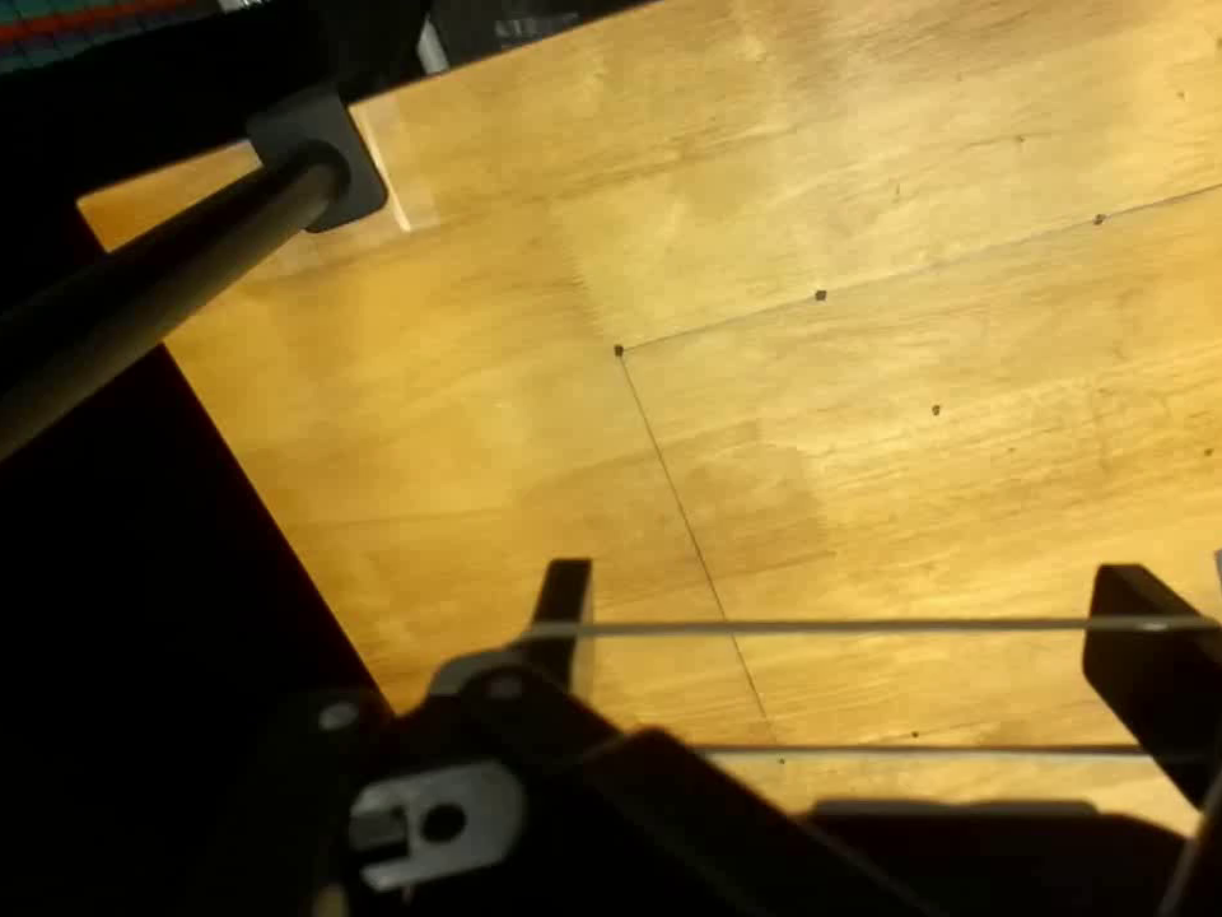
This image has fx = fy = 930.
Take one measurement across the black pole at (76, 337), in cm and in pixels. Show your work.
Real size ≈ 3.0 cm
Opposite edges: (42, 291), (108, 380)
Apparent size = √((108 - 42)² + (380 - 291)²) = 111 px
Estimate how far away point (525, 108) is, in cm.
41.8
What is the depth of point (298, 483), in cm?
52.9
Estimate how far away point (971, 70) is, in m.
0.40
